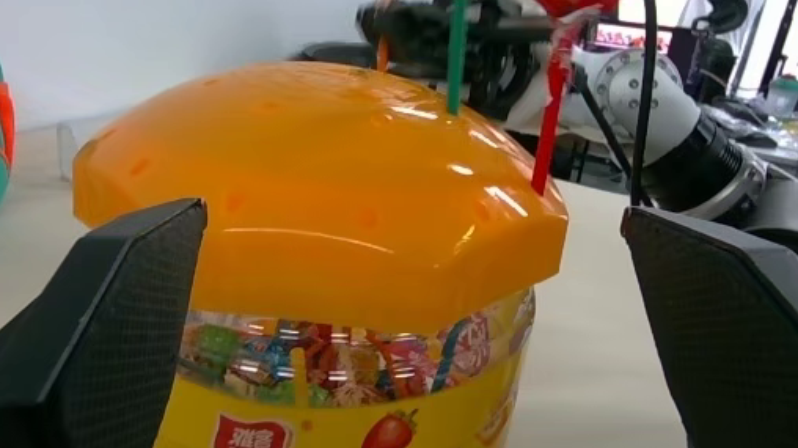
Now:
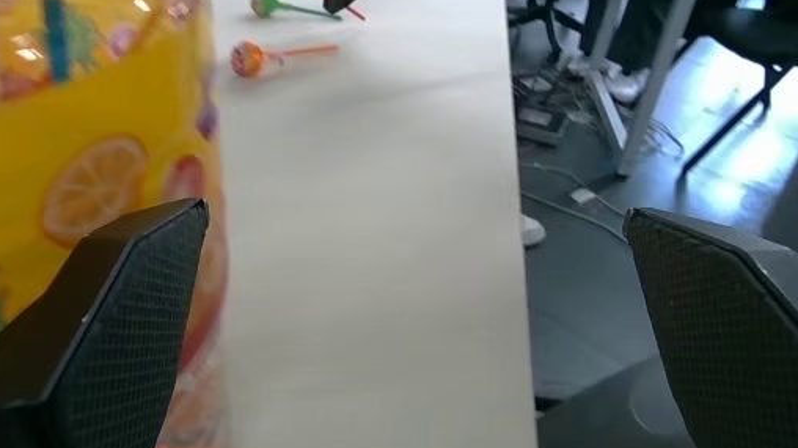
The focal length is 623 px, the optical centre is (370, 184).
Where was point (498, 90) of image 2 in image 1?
hidden
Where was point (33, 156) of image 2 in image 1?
[490, 396]
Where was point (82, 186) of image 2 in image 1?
[498, 413]
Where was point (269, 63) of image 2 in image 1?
hidden
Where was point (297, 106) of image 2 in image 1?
hidden
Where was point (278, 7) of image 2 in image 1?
hidden
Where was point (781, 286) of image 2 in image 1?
on the gripper
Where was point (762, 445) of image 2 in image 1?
on the gripper
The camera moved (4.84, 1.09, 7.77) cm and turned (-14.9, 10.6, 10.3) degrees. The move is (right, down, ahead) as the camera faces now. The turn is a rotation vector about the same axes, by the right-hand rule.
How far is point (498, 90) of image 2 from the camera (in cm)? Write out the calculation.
Same point in image 1: hidden, so can't triangulate
Estimated depth ≈ 49.4 cm
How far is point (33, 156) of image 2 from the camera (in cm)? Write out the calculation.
Same point in image 1: (490, 396)
Lens distortion: small
With the camera's turn undone = (490, 396) rotated by (14.9, -10.6, -10.3) degrees = (390, 211)
Parallax in x = 390 - 33 = 357 px
Pixels from centre = 390 - 370 = 20 px
Depth = (focal length * move right - pixels from centre * move ahead) / parallax = (623 * 4.84 - 20 * 7.77) / 357 = (3015.32 - 155.4) / 357 = 2859.92 / 357 = 8.0 cm
